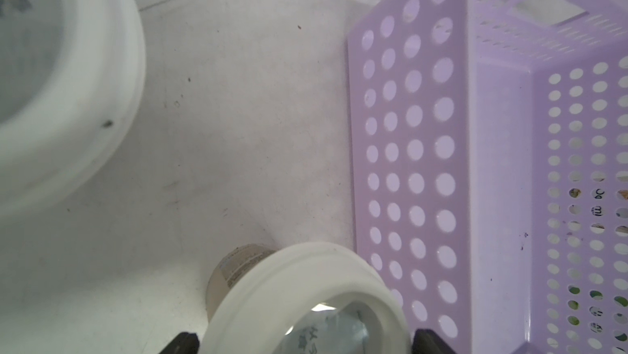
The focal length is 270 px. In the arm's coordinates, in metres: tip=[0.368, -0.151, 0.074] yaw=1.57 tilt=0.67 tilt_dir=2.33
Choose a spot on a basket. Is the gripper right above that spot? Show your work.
Basket: at (403, 133)
Where the gripper would land: (245, 287)
Gap right in the picture ≈ 0.063 m
Gap up in the picture ≈ 0.073 m
Picture right, in the arm's axes = (cos(yaw), sin(yaw)) = (cos(1.57), sin(1.57)) = (0.001, 1.000)
Picture up, in the arm's axes = (-sin(yaw), cos(yaw)) = (-1.000, 0.001)
Move = gap right * picture right + gap up * picture up = 0.063 * (0.001, 1.000) + 0.073 * (-1.000, 0.001) = (-0.073, 0.063) m
New position = tip + move = (0.368, -0.151) + (-0.073, 0.063) = (0.295, -0.088) m
Length of the move = sqrt((-0.073)^2 + 0.063^2) = 0.096 m
Lined up (within 0.02 m)? 0.096 >= 0.02, so no
